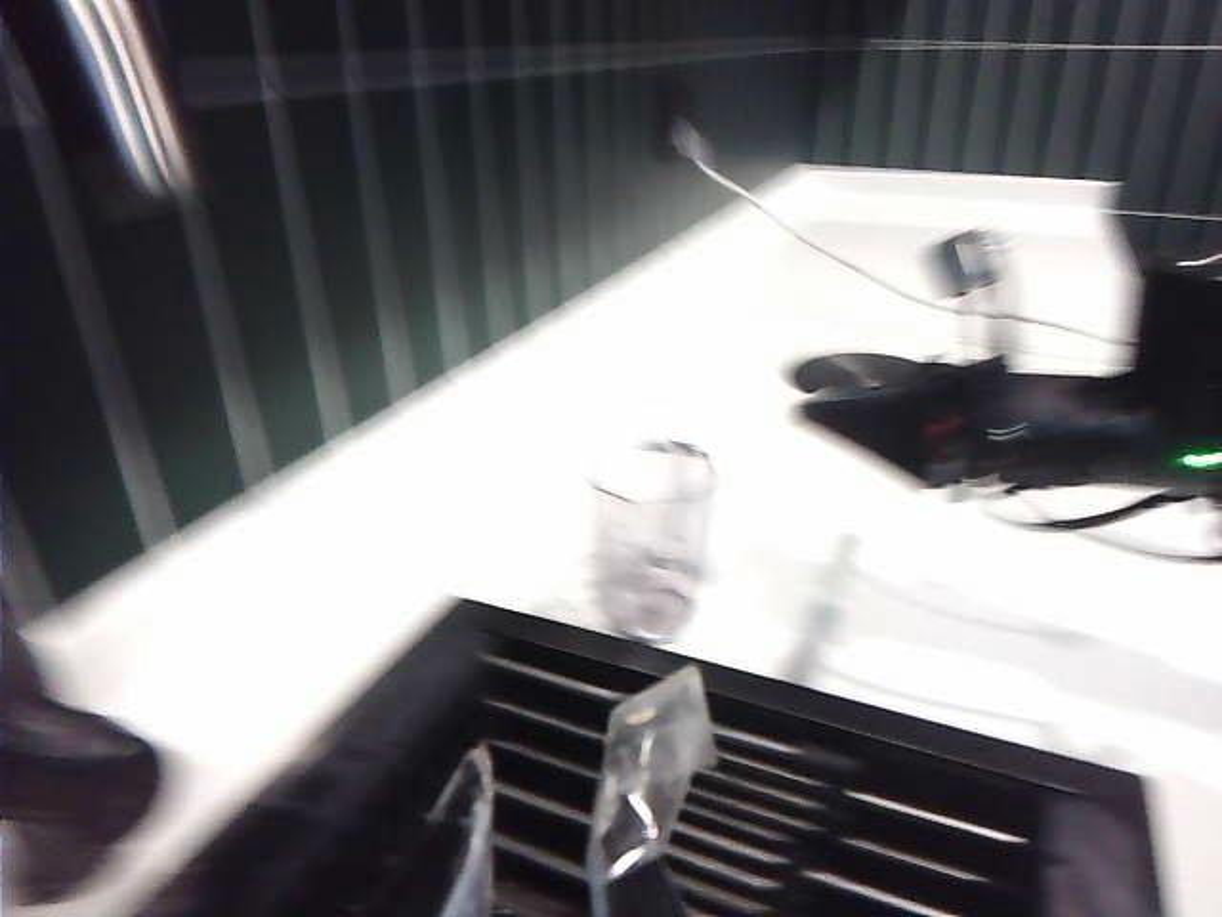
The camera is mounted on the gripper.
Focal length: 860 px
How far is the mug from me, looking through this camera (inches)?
roughly 19.2 inches
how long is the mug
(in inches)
roughly 4.9 inches
